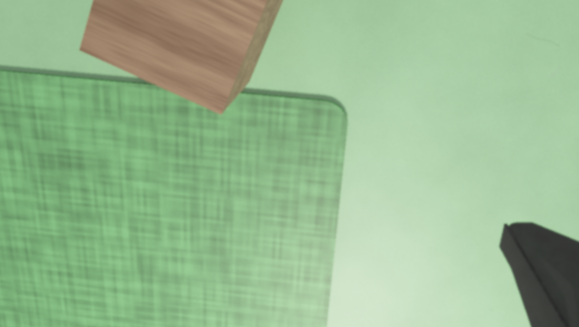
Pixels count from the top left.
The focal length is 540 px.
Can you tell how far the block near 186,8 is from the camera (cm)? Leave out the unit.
19.1
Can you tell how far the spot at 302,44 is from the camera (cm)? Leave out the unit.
24.7
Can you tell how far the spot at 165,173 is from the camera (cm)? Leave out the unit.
27.6
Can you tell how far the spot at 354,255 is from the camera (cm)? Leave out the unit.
28.2
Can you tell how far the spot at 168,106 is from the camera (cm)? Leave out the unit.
26.2
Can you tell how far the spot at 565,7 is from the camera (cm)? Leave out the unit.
22.7
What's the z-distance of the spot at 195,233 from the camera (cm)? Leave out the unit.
28.6
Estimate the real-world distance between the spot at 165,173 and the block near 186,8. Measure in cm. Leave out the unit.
10.7
